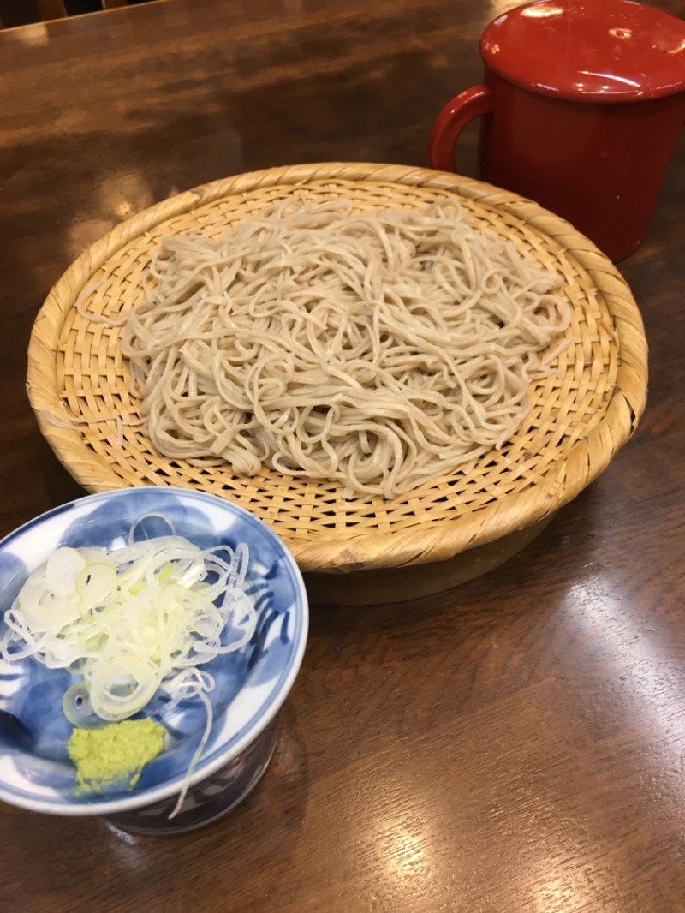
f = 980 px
Tell me which of the mug handle at x=456, y=123 and the wasabi paste at x=114, y=753 sits nearer to the lens. Reply in plain English.
=> Of the mug handle at x=456, y=123 and the wasabi paste at x=114, y=753, the one in front from the camera's view is the wasabi paste.
I'm curious how long the woven bamboo tray at x=311, y=510 is. Reply in plain English.
=> The estimated length of the woven bamboo tray at x=311, y=510 is 22.7 centimeters.
Range to the woven bamboo tray at x=311, y=510? Reply in plain English.
=> Relative to the camera, the woven bamboo tray at x=311, y=510 sits at a depth of 35.1 centimeters.
